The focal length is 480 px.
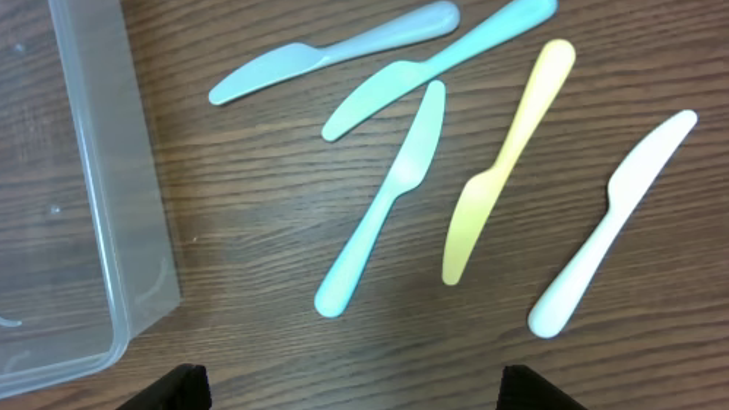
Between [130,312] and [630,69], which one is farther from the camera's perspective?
[630,69]

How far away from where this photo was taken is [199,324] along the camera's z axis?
0.327 m

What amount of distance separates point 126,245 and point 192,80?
0.133 meters

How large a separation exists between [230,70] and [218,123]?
0.121 ft

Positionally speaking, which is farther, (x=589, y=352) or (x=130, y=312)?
(x=589, y=352)

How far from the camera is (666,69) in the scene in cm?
31.5

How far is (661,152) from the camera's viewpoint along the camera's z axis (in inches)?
12.24

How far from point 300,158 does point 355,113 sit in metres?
0.048

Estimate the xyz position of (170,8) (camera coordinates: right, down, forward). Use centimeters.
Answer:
(-13.6, -13.7, 32.7)

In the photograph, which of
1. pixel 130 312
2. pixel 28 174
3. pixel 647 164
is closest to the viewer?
pixel 130 312

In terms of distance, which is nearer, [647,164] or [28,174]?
[647,164]

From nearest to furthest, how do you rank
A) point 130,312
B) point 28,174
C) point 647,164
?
point 130,312, point 647,164, point 28,174

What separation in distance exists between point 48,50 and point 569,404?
39.0 centimetres

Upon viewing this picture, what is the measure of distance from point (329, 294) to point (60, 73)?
24.8 centimetres

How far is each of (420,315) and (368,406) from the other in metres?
0.072

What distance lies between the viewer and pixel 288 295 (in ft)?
1.065

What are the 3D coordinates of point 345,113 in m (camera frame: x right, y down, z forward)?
(-0.013, -0.061, 0.319)

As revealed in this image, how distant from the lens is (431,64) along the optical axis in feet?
1.045

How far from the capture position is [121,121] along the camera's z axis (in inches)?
11.23

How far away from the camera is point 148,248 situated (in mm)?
290

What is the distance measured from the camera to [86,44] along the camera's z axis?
0.817 ft

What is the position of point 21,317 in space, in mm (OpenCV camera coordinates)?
(-251, 82, 332)

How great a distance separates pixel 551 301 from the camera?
31.2 centimetres
